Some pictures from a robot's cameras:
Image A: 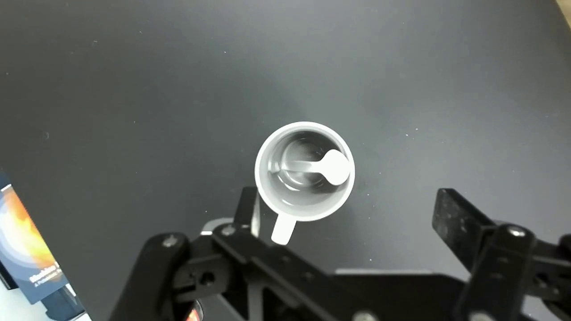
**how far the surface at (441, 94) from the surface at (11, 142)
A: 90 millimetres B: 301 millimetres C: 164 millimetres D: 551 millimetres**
D

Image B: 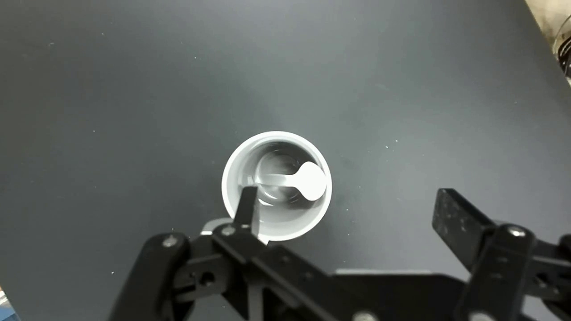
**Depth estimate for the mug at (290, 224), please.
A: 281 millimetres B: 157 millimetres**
A

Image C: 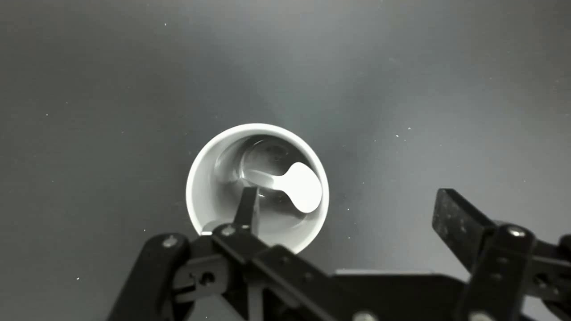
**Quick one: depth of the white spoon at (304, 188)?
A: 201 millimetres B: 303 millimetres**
A

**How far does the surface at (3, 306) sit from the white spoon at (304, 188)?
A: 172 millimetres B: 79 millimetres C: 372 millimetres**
C

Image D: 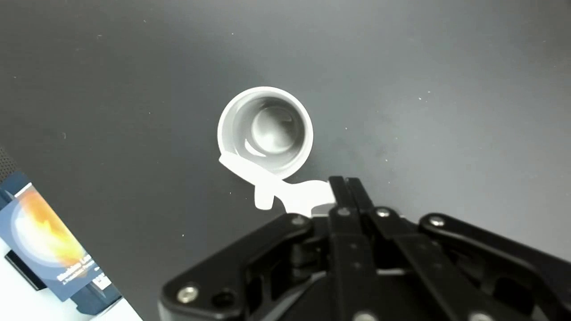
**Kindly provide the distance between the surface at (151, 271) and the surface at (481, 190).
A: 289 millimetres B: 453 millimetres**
B

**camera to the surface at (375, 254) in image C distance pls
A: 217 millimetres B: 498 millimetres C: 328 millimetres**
C

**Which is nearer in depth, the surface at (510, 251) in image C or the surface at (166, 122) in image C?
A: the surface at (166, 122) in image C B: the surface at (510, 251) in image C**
B

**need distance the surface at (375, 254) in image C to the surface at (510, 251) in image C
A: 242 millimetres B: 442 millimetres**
A

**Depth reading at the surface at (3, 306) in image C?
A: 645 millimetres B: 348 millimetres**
B

